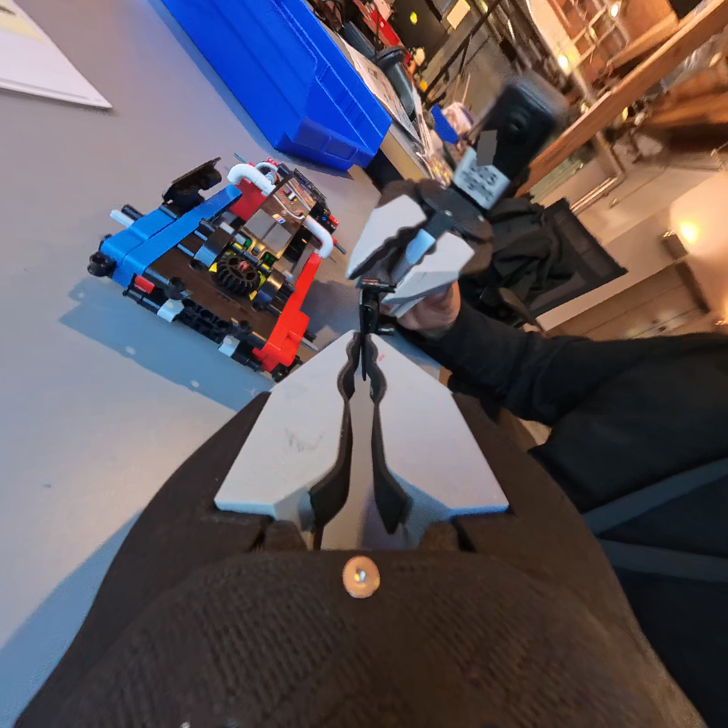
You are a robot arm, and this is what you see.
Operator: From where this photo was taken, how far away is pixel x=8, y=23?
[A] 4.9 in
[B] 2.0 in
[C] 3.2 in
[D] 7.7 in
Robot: [D]
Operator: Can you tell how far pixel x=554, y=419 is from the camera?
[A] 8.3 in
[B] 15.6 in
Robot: [B]
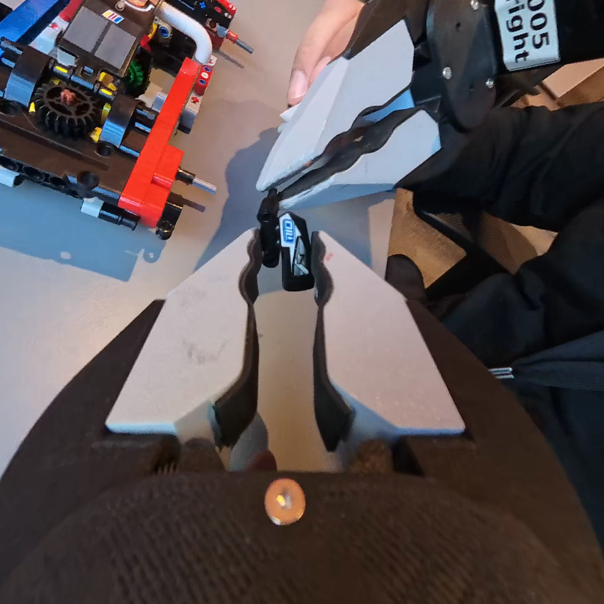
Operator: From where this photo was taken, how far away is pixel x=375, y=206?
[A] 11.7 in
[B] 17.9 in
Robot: [A]
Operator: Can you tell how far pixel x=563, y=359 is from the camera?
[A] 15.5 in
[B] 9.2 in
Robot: [B]
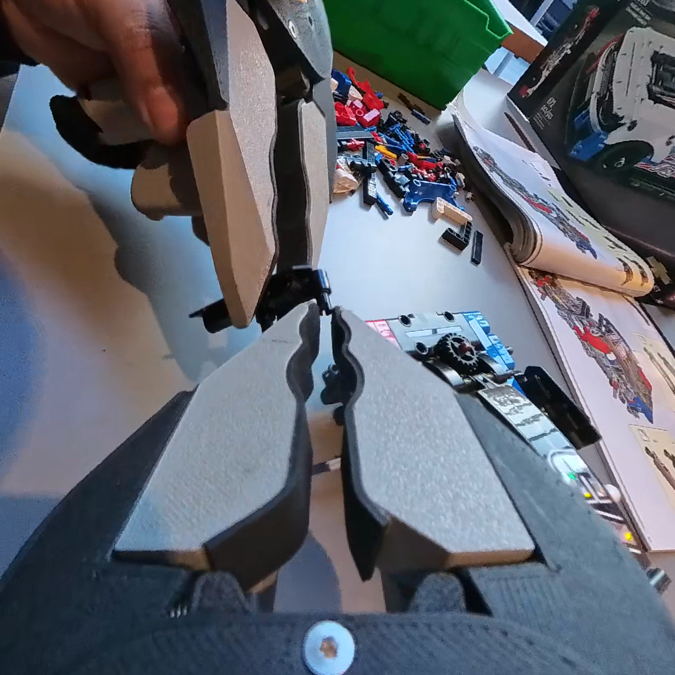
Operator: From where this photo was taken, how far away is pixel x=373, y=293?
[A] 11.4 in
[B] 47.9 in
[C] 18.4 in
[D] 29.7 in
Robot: [A]
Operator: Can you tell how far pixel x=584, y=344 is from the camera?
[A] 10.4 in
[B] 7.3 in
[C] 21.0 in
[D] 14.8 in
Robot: [D]
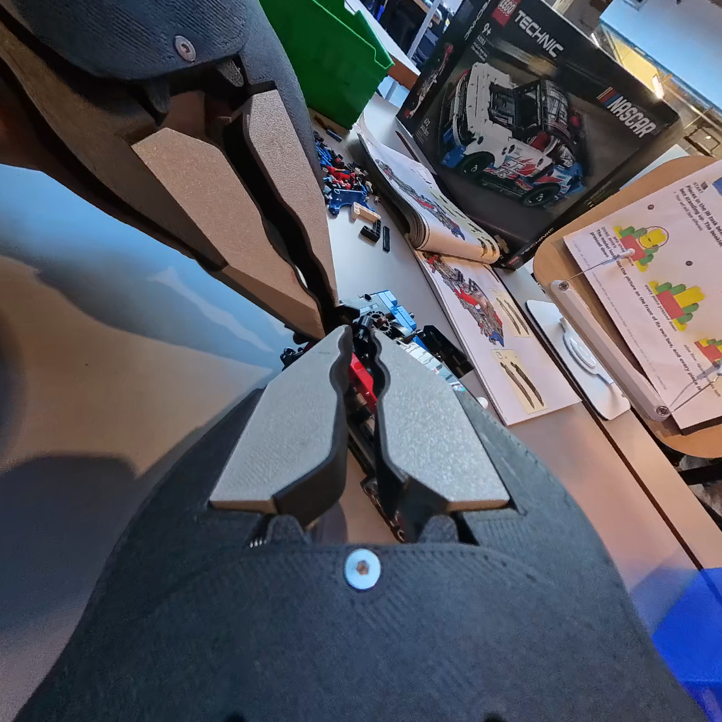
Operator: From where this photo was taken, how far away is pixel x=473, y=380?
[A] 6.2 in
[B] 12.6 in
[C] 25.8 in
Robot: [B]
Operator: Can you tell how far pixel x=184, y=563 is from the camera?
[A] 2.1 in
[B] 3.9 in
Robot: [A]
